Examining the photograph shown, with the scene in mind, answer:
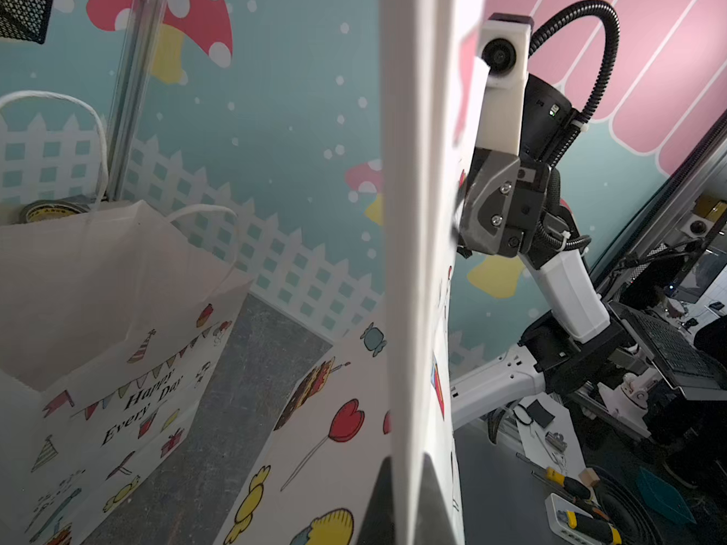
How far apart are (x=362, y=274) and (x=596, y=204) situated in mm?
484

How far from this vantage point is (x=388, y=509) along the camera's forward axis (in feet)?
0.244

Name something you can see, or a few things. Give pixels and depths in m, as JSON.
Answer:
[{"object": "bag", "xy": [409, 239], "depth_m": 0.063}]

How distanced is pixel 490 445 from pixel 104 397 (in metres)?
0.724

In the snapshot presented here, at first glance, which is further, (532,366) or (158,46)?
(158,46)

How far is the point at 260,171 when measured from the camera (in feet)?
2.616

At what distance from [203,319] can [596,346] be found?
1.528 feet

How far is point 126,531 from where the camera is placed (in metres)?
0.419

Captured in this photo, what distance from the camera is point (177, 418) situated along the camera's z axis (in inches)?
18.09

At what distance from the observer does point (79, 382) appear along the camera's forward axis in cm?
25.8

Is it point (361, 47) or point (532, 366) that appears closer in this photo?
point (532, 366)

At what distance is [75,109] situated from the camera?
0.731 meters

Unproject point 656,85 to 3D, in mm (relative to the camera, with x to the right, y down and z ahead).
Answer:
(485, -290, 555)

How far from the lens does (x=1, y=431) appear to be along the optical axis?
0.246m

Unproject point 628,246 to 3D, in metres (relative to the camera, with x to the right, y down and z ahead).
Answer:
(0.491, -0.045, 0.628)

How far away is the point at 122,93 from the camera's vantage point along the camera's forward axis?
78.1 centimetres

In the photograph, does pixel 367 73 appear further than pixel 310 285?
No

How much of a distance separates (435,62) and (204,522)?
0.541 metres
